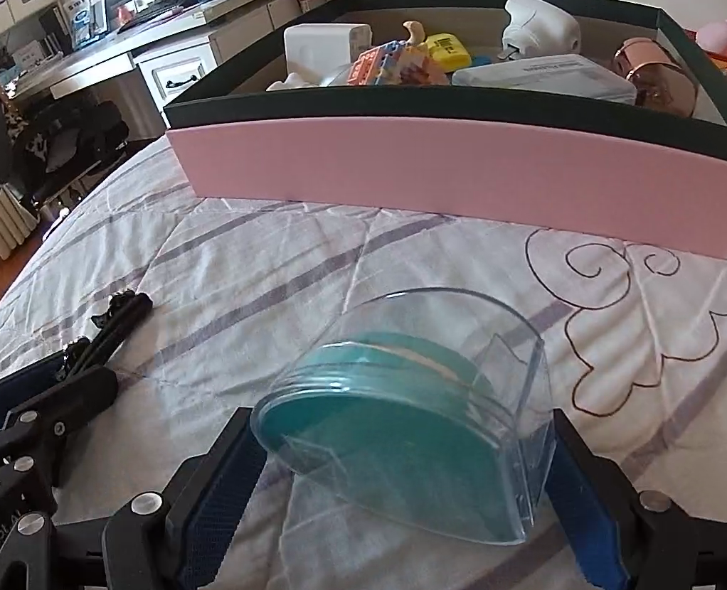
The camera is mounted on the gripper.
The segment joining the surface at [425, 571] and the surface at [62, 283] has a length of 9.1 inches.
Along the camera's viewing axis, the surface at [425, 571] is 3.7 inches out.
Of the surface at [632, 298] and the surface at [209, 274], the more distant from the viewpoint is the surface at [209, 274].
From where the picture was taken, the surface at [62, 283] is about 8.2 inches away.
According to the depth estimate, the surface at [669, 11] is 32.0 inches from the camera.
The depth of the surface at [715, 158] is 4.5 inches.
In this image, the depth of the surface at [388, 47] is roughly 6.9 inches.
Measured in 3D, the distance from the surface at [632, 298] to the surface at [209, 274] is 6.8 inches.
